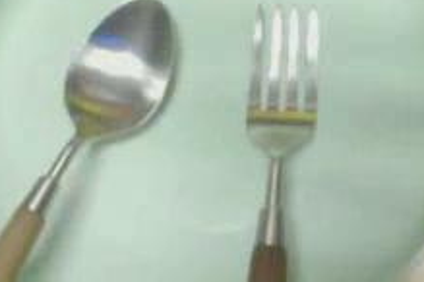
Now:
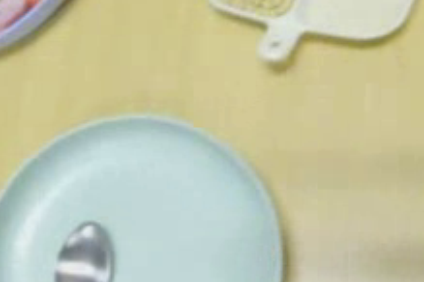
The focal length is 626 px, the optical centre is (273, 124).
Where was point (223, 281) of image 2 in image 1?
[370, 115]
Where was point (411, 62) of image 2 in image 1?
out of view
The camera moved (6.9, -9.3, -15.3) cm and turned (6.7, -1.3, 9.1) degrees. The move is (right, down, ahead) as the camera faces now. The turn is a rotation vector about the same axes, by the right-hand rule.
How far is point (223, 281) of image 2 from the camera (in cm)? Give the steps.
Match in image 1: (370, 115)
Lens distortion: too large to triangulate
Estimated depth ≈ 36.4 cm
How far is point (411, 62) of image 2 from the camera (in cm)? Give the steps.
Match in image 1: out of view, so can't triangulate
Estimated depth ≈ 42.5 cm
